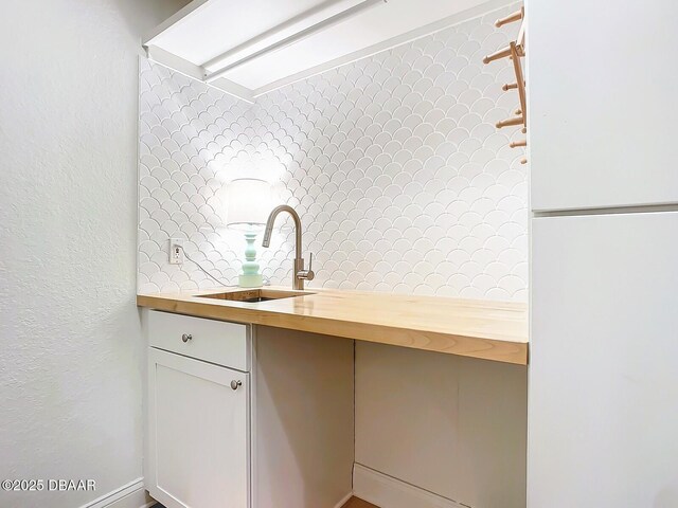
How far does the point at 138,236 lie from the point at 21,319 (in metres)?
0.47

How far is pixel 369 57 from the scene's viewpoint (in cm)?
154

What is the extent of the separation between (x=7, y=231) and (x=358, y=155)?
4.26 ft

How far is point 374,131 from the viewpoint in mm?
1526

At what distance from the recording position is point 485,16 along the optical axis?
1.25 meters

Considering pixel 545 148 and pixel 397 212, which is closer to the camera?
pixel 545 148

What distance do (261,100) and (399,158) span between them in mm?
942

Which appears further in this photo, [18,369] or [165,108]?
[165,108]

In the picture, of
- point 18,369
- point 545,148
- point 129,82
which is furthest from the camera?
point 129,82

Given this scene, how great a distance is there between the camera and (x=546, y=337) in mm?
580

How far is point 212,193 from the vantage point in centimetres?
174

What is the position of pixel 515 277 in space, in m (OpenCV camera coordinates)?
(0.60, 0.08, 1.20)

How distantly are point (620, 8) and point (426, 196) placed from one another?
2.86ft

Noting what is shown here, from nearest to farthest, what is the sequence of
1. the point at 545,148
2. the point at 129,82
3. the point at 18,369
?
1. the point at 545,148
2. the point at 18,369
3. the point at 129,82

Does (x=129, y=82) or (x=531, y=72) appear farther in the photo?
(x=129, y=82)

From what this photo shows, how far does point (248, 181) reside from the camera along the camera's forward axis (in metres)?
1.70

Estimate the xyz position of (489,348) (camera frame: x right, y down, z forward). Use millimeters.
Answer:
(281, 177, 653)

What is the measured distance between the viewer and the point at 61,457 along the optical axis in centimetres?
125

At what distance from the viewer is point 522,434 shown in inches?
45.1

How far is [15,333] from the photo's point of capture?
1157mm

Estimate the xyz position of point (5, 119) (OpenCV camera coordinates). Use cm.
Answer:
(-108, -44, 114)

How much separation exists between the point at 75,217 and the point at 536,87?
58.8 inches

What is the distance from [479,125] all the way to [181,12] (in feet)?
3.96
